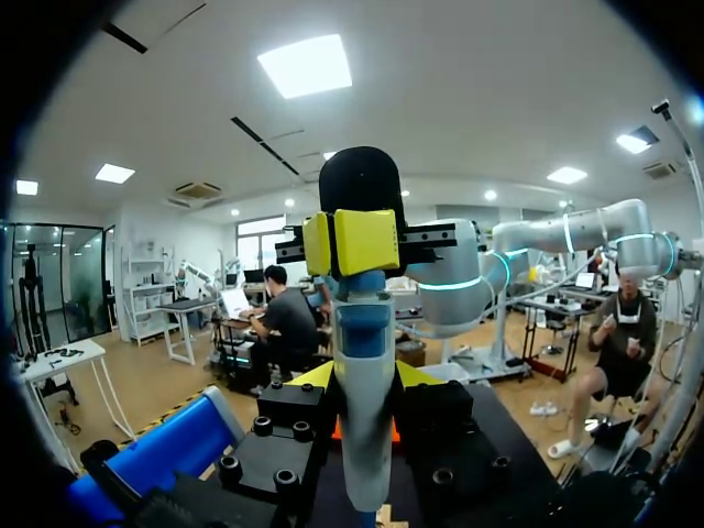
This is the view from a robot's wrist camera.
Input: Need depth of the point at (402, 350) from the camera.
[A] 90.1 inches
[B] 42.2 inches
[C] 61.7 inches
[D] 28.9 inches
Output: A
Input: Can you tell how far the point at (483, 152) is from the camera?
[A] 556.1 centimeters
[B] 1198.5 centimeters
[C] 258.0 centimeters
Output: C
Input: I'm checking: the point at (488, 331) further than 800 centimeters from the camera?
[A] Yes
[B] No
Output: B
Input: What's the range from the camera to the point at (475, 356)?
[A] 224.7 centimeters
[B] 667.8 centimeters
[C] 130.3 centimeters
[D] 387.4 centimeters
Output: A
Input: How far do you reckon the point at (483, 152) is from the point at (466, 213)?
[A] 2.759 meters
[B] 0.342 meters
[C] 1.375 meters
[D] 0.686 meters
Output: A
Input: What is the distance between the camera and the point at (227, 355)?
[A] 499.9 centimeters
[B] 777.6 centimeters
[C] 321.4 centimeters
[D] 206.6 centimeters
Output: D
